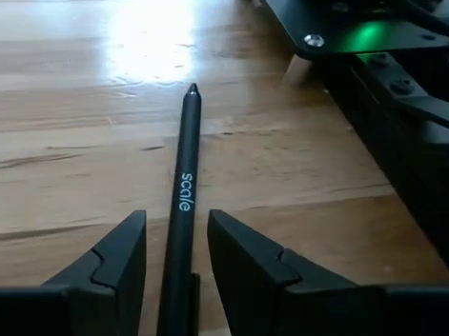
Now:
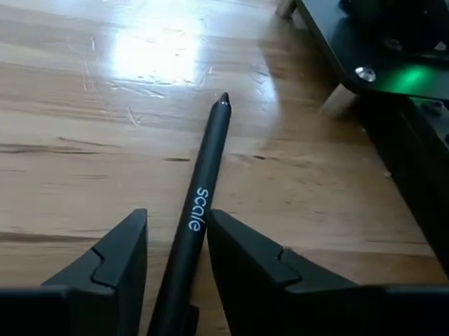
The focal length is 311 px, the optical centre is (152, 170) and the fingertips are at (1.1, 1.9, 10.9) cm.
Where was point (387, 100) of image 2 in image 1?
[341, 60]
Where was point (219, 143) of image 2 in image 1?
[195, 130]
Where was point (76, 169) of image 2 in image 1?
[66, 171]
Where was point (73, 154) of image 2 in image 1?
[63, 159]
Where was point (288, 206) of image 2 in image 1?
[256, 171]
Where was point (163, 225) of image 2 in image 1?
[153, 205]
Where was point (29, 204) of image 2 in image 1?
[29, 206]
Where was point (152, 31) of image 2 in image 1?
[123, 38]
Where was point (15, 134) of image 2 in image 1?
[8, 151]
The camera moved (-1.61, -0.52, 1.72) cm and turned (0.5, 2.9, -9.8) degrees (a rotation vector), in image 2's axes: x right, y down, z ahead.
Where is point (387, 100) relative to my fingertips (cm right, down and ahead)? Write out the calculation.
Same point in image 1: (341, 60)
Lens distortion: small
With the camera's turn undone = (341, 60) rotated by (-0.5, -2.9, 9.8) degrees = (335, 98)
Shift in x = 335 - 387 = -52 px
Pixels from centre = 335 - 152 = 183 px
Depth = (focal length * move right - pixels from centre * move ahead) / shift = (311 * (-1.61) - 183 * 1.72) / (-52) = (-500.71 - 314.76) / (-52) = -815.47 / (-52) = 15.7 cm
Right of the camera ~ 12.0 cm
Down from the camera ~ -3.6 cm
Offset = (right, down, depth) - fingertips = (12.0, -3.6, 15.7) - (1.1, 1.9, 10.9) = (10.9, -5.5, 4.8) cm
Between the fingers? no
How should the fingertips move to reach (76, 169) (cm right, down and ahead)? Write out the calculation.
Same point in image 1: (66, 171)
Lens distortion: small
With the camera's turn undone = (66, 171) rotated by (-0.5, -2.9, 9.8) degrees = (50, 158)
Shift in x = 50 - 76 = -26 px
Pixels from centre = 50 - 152 = -102 px
Depth = (focal length * move right - pixels from centre * move ahead) / shift = (311 * (-1.61) - (-102) * 1.72) / (-26) = (-500.71 - (-175.44)) / (-26) = -325.27 / (-26) = 12.5 cm
Right of the camera = (x - centre x) * depth / focal length = (76 - 152) * 12.5 / 311 = -3.1 cm
Down from the camera = (y - centre y) * depth / focal length = (169 - 170) * 12.5 / 311 = 0.0 cm
Offset = (right, down, depth) - fingertips = (-3.1, 0.0, 12.5) - (1.1, 1.9, 10.9) = (-4.2, -1.9, 1.6) cm
Between the fingers? no
